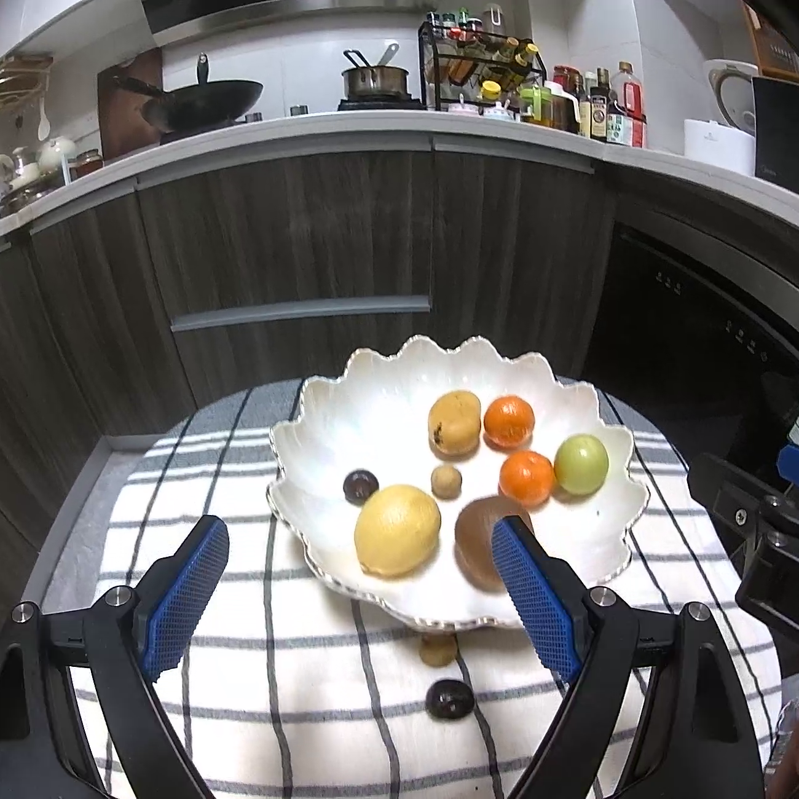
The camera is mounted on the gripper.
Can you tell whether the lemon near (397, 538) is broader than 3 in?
no

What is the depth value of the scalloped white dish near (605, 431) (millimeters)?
272 mm

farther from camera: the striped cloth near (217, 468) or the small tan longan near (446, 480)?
the striped cloth

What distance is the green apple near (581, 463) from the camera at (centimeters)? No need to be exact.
25 cm

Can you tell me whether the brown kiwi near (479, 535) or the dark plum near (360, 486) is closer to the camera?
the brown kiwi

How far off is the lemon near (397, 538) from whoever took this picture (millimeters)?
223 mm

